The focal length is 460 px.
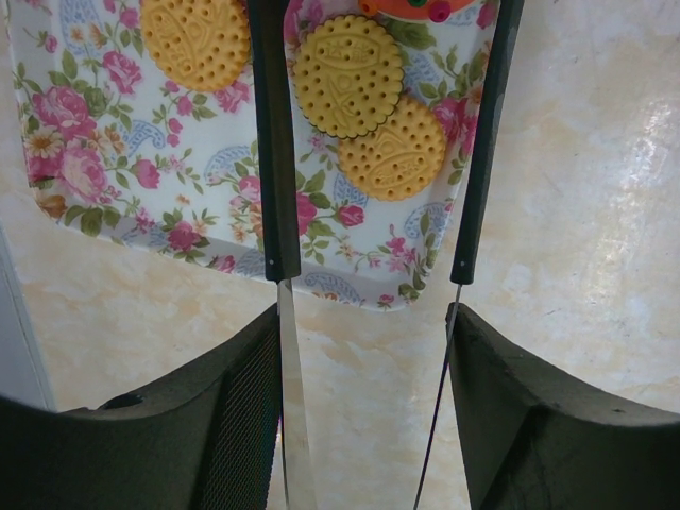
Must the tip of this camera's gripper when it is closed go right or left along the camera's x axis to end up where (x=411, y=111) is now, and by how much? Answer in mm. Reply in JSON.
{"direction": "right", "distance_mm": 21}

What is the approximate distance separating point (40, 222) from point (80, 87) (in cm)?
9.2

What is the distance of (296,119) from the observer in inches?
8.52

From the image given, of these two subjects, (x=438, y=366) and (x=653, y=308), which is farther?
(x=438, y=366)

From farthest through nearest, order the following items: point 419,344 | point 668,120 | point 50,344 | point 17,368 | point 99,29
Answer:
point 17,368
point 50,344
point 419,344
point 99,29
point 668,120

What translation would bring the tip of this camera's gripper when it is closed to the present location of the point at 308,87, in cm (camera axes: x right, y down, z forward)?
(-2.3, -9.1, 4.9)

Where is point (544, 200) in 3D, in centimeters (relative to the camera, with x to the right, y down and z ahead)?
(9.9, -2.6, 21.5)

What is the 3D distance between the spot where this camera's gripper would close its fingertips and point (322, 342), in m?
0.136

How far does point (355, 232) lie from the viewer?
0.238 m

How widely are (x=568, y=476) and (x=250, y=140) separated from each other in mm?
201

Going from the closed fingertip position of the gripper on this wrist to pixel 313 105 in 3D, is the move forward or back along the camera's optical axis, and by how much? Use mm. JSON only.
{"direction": "forward", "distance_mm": 52}

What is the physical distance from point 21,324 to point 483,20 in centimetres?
40.6

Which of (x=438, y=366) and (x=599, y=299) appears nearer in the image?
(x=599, y=299)

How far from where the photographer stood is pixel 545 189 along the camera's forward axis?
21.3cm

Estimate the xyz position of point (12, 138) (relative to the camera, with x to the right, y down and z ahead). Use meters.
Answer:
(-0.176, -0.063, 0.256)

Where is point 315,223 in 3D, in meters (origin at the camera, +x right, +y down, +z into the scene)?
(-0.013, -0.016, 0.240)

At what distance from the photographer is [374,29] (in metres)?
0.183

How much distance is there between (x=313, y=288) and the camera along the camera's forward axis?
0.243 metres

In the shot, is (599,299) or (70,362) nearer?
(599,299)

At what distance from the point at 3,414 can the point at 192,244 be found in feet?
0.733

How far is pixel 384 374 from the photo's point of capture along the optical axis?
0.282 meters

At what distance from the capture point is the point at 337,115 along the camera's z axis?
19.7cm

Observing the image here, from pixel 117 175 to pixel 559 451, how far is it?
9.82 inches

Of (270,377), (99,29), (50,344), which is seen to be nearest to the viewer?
(270,377)

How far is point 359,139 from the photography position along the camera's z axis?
20.4 cm

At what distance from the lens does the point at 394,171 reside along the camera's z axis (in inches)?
8.21

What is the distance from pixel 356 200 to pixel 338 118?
4.6 cm
